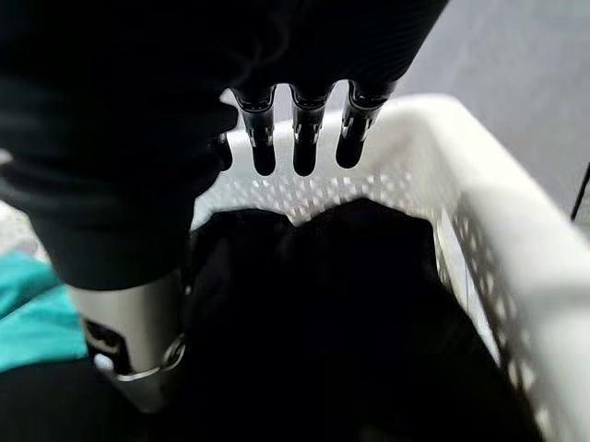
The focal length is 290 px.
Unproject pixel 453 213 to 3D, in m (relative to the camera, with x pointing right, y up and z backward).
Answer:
(0.092, 0.012, -0.156)

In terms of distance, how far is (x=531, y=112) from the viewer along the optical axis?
0.343 metres

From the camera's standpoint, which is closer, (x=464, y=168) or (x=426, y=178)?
(x=464, y=168)

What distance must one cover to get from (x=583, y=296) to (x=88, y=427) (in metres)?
0.189

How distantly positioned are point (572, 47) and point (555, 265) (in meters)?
0.355

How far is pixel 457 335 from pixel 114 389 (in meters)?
0.147

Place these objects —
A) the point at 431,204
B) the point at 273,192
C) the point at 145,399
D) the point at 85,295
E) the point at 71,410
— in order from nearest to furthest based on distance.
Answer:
1. the point at 85,295
2. the point at 145,399
3. the point at 71,410
4. the point at 431,204
5. the point at 273,192

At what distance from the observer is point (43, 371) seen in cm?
14.1

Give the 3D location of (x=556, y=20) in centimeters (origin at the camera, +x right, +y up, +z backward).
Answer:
(28.4, 22.1, -29.1)

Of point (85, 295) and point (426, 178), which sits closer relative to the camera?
point (85, 295)

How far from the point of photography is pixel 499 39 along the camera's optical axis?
32.0cm

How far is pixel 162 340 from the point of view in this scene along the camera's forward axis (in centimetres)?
7.7

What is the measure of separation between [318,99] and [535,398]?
0.121 meters

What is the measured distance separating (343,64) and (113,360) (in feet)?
0.327

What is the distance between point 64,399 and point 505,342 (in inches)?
7.37

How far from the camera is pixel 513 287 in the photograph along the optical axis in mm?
105

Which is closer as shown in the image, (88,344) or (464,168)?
(88,344)

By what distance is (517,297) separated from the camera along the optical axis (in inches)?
4.05

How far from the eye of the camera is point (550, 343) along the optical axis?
89 mm

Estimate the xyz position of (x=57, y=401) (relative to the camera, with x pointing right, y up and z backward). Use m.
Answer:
(-0.101, -0.076, -0.132)

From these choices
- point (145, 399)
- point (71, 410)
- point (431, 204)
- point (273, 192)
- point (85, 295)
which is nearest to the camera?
point (85, 295)

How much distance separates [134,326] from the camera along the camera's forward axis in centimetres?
7.0

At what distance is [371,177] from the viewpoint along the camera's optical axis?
0.244 meters
